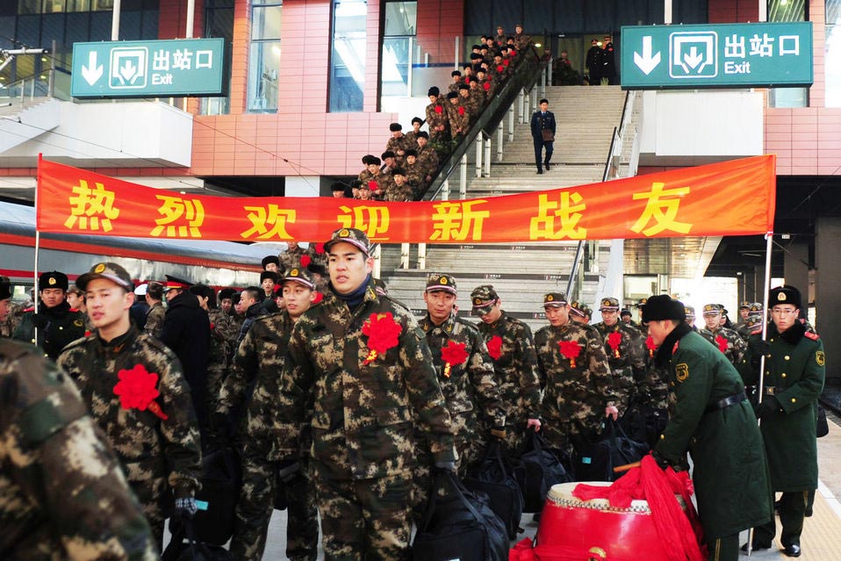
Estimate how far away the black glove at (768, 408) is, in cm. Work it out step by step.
Endpoints: (755, 407), (781, 407)
True size ~ 19.1 cm
Apparent size = 781 - 755 = 26 px
Focal length ~ 780 px
Distance = focal length * true size / apparent size = 780 * 19.1 / 26 = 573.0 cm
